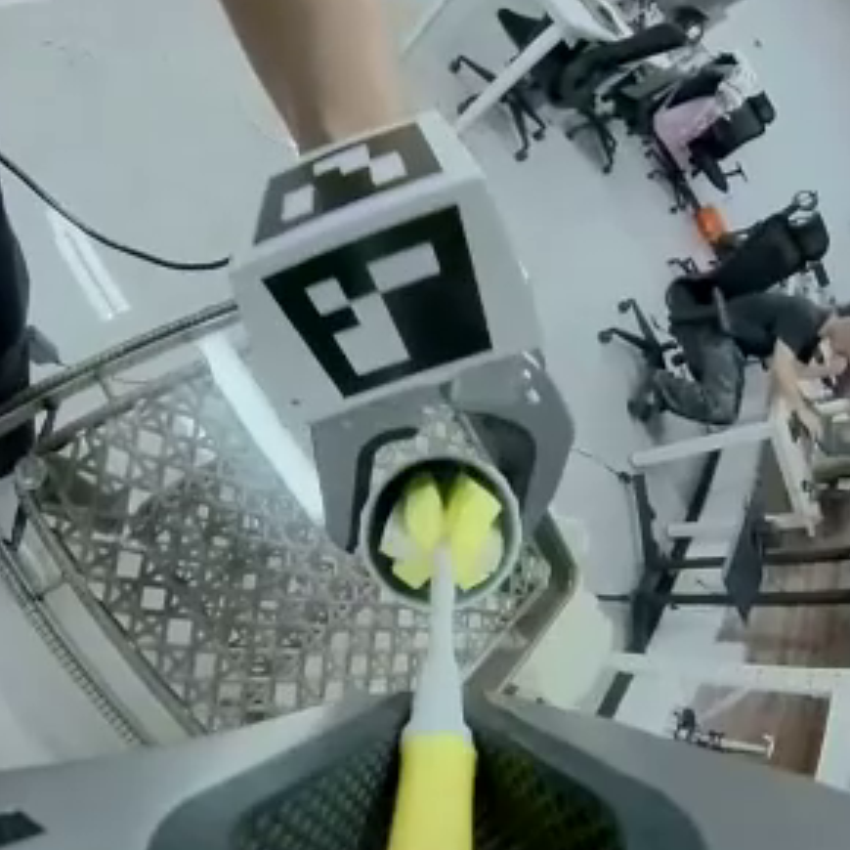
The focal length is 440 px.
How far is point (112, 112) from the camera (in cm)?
103.6
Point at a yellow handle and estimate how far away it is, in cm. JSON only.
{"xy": [444, 825], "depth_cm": 7.2}
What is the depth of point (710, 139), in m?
3.039
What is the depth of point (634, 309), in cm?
219.9
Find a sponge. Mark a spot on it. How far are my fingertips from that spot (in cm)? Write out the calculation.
Where the fingertips would meet: at (414, 683), depth: about 10.7 cm
Sponge: at (461, 517), depth: about 20.6 cm
Ahead = object depth - fingertip depth = 20.6 - 10.7 = 9.9 cm
Right of the fingertips: about 1.6 cm
Down from the fingertips: about -3.3 cm
Total distance = sqrt(ahead^2 + right^2 + down^2) = sqrt(9.9^2 + 1.6^2 + (-3.3)^2) = 10.6 cm
